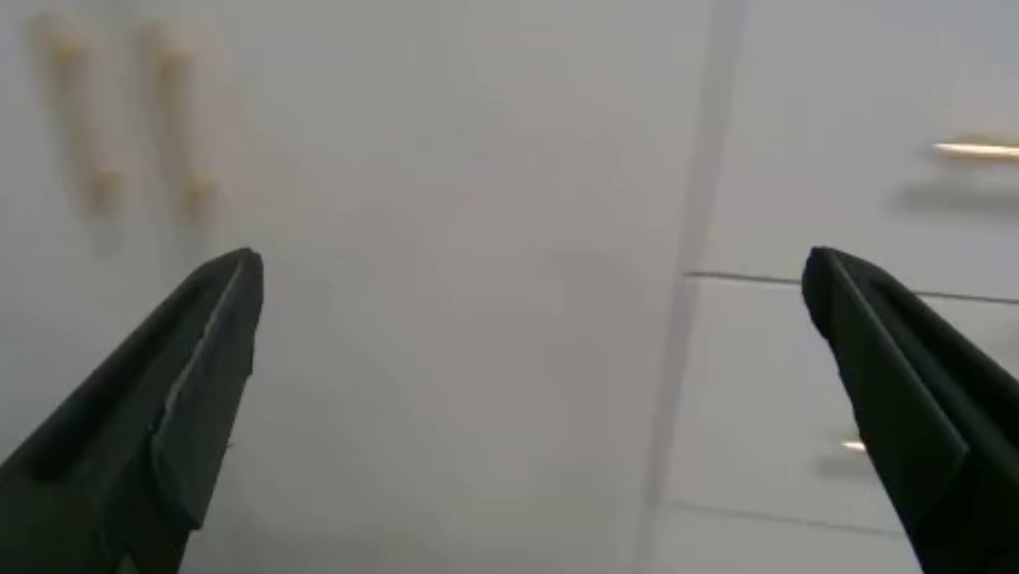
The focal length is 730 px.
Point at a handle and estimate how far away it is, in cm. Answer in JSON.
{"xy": [60, 45], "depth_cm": 51.3}
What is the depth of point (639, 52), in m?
0.441
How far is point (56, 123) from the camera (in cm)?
55.1
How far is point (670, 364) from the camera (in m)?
0.562
